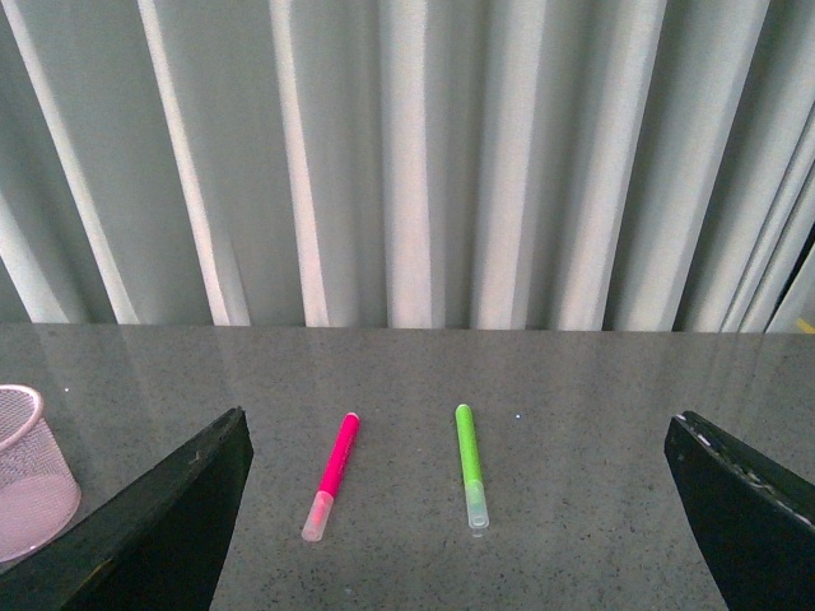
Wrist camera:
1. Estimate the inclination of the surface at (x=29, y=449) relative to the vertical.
About 6°
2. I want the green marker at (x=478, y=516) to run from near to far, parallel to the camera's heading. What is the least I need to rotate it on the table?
About 0°
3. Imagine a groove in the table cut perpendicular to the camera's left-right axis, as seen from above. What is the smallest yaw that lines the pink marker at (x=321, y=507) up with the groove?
About 10°
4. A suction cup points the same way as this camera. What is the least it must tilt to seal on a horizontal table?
About 63°
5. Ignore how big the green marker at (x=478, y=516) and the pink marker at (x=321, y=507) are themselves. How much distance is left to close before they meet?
About 9 centimetres
